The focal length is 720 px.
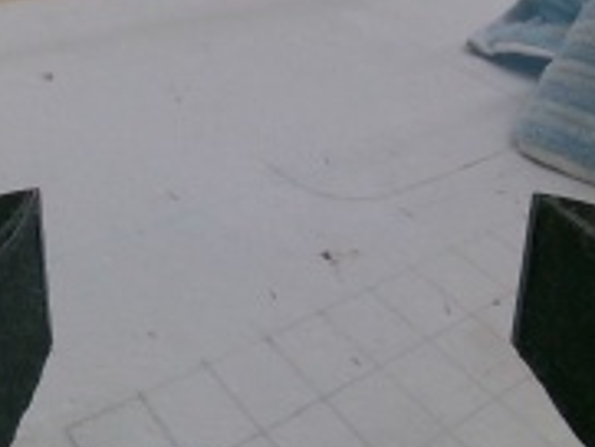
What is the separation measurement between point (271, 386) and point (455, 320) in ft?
0.205

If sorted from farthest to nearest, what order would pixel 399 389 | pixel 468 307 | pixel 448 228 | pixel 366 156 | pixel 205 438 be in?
pixel 366 156, pixel 448 228, pixel 468 307, pixel 399 389, pixel 205 438

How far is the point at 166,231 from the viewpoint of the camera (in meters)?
0.226

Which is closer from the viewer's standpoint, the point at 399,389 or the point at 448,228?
the point at 399,389

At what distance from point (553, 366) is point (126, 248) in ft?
0.481

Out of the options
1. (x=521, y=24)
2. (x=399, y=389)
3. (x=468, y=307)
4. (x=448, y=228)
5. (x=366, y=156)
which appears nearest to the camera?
(x=399, y=389)

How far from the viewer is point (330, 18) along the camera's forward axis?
0.405 meters

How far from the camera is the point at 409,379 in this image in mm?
193

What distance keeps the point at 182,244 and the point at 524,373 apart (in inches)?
4.12

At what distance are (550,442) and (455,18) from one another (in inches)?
12.02

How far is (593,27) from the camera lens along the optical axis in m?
0.307

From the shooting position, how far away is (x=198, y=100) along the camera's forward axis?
0.992 ft

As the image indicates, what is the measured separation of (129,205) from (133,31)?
15.2 cm

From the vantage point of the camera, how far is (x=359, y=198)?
26.0 cm

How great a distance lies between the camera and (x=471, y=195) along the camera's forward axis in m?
0.273

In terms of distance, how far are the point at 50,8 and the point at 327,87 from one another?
0.155 meters

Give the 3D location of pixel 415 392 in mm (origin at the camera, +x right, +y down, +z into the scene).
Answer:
(30, 44, 190)

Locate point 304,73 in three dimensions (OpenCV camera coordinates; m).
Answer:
(0.002, -0.071, 0.338)

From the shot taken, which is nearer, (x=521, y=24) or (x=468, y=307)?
(x=468, y=307)

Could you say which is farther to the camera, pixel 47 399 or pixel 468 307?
pixel 468 307

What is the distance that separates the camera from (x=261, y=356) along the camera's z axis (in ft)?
0.627

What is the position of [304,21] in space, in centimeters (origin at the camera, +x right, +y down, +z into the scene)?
(0.3, -11.2, 39.6)

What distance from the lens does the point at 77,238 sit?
21.7 cm
